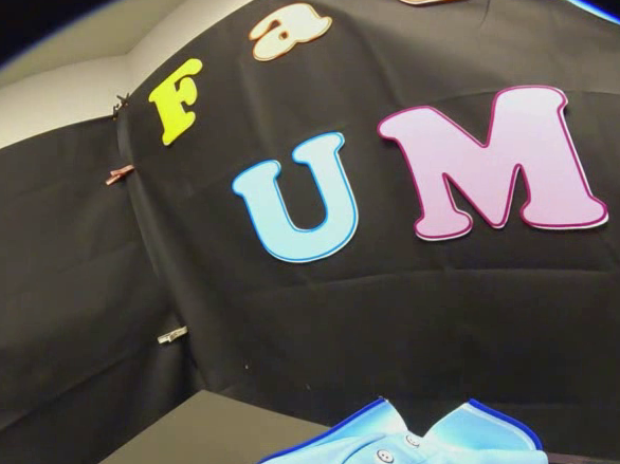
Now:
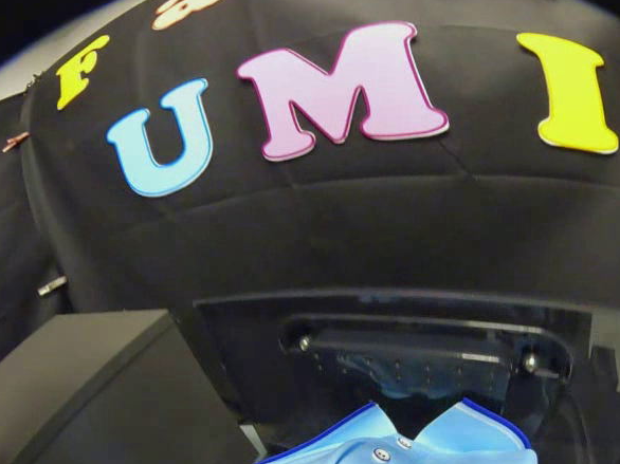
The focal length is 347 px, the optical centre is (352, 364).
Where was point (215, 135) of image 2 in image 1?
[360, 202]
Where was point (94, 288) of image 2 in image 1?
[222, 347]
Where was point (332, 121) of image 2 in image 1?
[491, 202]
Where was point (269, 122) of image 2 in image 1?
[421, 195]
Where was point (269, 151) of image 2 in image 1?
[422, 229]
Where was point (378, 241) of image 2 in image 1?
[531, 332]
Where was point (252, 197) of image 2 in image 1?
[401, 275]
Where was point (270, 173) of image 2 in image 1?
[421, 253]
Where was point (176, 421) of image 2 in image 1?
out of view
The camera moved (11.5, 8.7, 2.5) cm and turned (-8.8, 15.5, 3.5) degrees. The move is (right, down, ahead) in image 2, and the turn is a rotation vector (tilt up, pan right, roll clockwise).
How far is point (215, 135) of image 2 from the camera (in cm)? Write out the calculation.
Match in image 1: (360, 202)
Lens distortion: too large to triangulate
Depth: about 51.8 cm
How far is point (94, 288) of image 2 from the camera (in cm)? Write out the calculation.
Match in image 1: (222, 347)
Lens distortion: too large to triangulate
Depth: about 89.5 cm
